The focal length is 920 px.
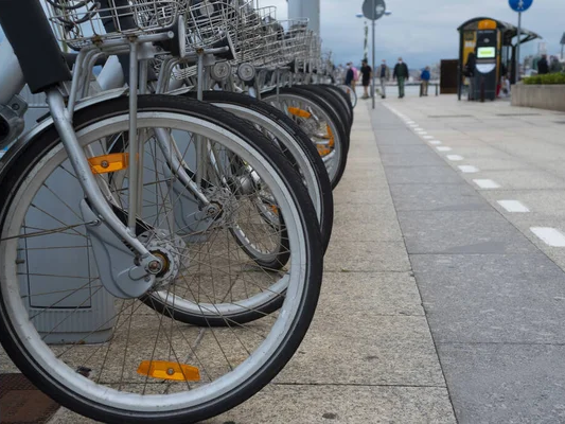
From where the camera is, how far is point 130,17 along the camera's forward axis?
9.42ft

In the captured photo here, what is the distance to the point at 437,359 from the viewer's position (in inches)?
126

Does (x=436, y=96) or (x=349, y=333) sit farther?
(x=436, y=96)

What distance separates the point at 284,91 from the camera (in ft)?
19.9

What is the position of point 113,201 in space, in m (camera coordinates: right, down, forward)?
(-0.46, -0.03, 2.53)

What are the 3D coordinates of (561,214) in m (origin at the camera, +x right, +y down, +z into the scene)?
(1.89, 0.02, 6.26)

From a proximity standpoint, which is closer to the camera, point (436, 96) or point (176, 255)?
point (176, 255)

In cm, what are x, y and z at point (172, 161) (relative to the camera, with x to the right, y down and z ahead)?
(-38, -17, 318)

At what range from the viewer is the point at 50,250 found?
3372mm

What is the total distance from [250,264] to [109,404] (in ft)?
3.90

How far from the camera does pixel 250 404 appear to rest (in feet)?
9.14

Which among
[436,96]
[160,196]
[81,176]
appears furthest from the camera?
[436,96]

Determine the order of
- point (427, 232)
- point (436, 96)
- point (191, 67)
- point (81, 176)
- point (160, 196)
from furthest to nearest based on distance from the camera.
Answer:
point (436, 96) → point (427, 232) → point (191, 67) → point (160, 196) → point (81, 176)

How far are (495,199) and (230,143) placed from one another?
16.2ft

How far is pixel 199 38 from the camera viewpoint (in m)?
3.45

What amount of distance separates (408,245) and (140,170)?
295 cm

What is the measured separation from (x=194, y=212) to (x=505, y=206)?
400 cm

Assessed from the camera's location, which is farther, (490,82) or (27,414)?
(490,82)

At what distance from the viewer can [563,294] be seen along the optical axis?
4.08 metres

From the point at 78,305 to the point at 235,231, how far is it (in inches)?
28.0

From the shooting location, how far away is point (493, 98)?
31758 mm

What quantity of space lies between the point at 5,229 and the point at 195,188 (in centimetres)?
109

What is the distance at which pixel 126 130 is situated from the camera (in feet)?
7.97
